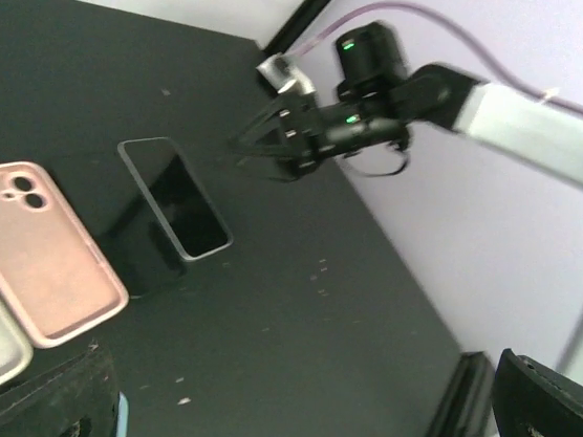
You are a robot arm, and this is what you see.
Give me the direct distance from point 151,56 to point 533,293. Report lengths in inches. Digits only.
27.5
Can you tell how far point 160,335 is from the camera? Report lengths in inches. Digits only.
14.2
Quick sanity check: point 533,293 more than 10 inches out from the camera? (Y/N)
Y.
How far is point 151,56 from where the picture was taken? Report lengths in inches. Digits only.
22.3
